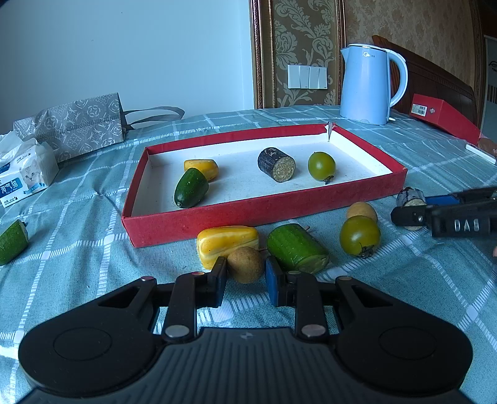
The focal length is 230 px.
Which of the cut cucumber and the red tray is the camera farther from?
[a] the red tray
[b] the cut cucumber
a
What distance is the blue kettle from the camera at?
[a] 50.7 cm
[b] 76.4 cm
a
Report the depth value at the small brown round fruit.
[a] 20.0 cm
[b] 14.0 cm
b
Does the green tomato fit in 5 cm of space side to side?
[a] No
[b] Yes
b
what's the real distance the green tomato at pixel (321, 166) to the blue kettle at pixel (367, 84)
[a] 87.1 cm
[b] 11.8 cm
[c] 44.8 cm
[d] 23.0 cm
c
